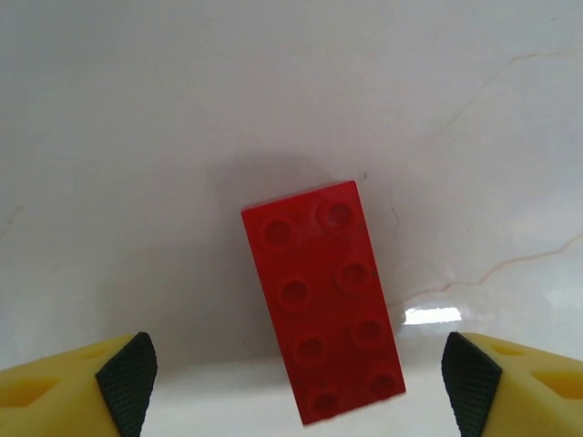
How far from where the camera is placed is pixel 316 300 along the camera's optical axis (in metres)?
0.096

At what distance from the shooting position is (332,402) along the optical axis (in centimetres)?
9.9

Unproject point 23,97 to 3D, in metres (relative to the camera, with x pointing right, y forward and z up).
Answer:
(-0.077, 0.101, 0.034)

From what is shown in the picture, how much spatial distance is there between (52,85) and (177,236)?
0.056 m

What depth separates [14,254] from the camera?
0.105m

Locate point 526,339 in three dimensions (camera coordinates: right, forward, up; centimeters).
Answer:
(8.5, 12.8, -4.4)

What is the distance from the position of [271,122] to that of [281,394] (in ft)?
0.291

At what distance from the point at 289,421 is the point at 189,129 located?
0.101 m

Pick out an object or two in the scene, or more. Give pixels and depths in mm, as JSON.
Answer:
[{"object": "red brick", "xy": [323, 300], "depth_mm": 96}]

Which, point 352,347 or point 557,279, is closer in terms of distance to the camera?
point 352,347

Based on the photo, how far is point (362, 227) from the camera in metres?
0.096

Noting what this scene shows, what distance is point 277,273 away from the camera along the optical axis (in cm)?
9.5

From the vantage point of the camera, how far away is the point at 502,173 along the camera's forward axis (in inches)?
4.73

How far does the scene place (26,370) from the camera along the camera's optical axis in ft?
0.233

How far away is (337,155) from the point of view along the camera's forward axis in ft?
0.371

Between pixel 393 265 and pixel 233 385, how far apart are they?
0.216ft

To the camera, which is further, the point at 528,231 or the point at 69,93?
the point at 528,231
